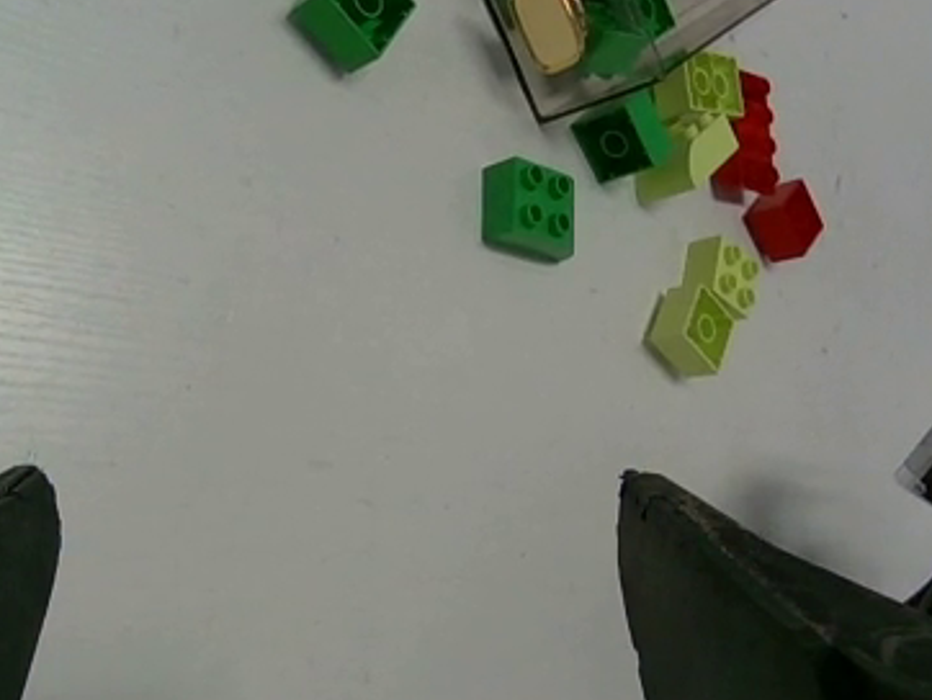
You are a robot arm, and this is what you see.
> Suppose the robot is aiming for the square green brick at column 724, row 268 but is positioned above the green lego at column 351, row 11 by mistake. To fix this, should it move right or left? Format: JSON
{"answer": "right"}
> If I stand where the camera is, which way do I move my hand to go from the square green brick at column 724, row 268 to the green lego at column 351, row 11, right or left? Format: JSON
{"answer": "left"}
